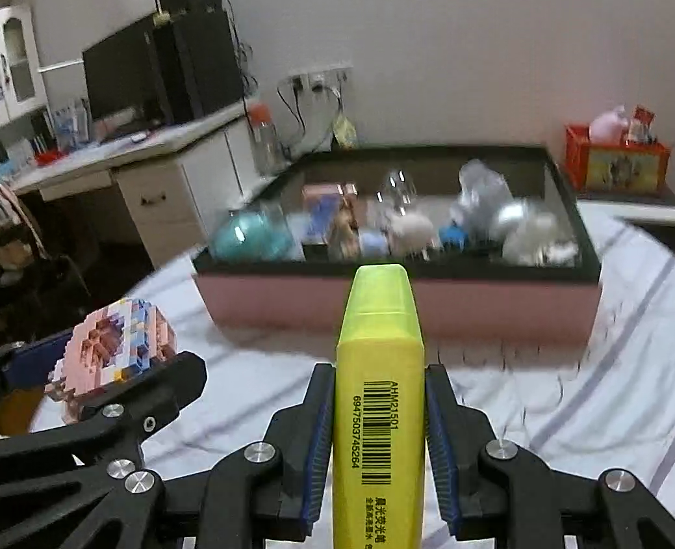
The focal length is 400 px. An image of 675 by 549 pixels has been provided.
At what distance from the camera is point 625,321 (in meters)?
0.218

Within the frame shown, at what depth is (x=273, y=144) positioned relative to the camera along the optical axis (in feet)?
4.567

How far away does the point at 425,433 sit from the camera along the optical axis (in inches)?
3.95

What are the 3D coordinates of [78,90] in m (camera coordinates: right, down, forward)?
(-1.405, -0.968, 1.643)

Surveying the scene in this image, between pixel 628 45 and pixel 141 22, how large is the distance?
5.672ft

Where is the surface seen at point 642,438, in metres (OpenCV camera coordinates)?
(0.155, 0.086, 0.149)

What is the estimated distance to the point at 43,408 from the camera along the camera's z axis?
0.250 metres

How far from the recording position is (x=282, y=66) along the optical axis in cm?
130.9

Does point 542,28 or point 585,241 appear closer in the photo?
point 585,241

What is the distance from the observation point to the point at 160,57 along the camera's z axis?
1.056m

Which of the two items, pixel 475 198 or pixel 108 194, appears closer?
pixel 475 198

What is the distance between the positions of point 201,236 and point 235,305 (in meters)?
0.947

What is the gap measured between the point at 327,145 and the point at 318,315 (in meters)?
1.258

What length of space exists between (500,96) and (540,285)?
118.3 centimetres

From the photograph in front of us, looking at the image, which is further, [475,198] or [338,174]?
[338,174]

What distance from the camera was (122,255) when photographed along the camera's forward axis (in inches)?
85.65

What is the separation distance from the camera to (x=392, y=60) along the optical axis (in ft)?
3.905

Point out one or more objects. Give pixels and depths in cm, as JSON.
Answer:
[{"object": "yellow highlighter", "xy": [382, 417], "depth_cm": 10.0}]
